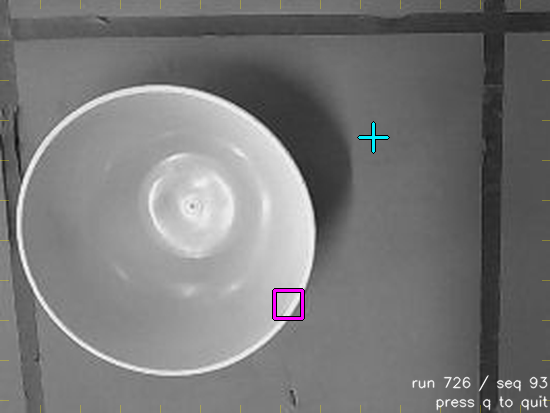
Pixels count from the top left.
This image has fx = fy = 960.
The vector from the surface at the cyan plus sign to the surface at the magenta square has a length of 9.2 centimeters.
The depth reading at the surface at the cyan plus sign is 46.8 centimeters.
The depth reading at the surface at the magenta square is 44.7 centimeters.
